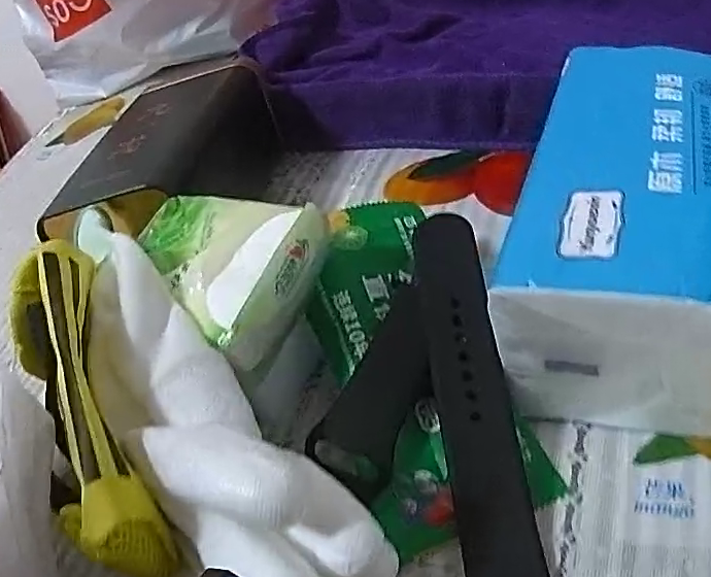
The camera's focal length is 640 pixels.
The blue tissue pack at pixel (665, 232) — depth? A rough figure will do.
149 mm
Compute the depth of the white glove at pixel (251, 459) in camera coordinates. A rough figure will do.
146 mm
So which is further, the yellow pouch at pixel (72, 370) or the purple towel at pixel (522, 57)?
the purple towel
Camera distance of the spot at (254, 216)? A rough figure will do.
204 mm
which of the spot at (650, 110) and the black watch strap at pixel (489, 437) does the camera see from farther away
the spot at (650, 110)
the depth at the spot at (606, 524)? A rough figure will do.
152 mm
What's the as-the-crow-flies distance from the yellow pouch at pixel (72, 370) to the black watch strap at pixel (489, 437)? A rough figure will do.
117 mm
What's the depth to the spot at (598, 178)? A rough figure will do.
173 mm
